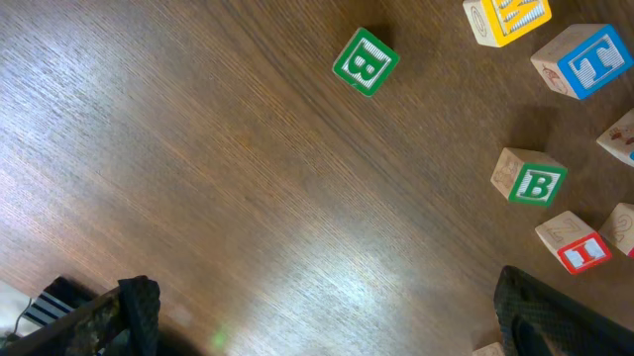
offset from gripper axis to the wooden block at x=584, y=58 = right by 152 mm; up by 54 mm
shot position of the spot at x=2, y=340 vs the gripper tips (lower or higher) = lower
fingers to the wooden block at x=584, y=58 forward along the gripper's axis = 122 mm
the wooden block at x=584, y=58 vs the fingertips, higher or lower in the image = higher
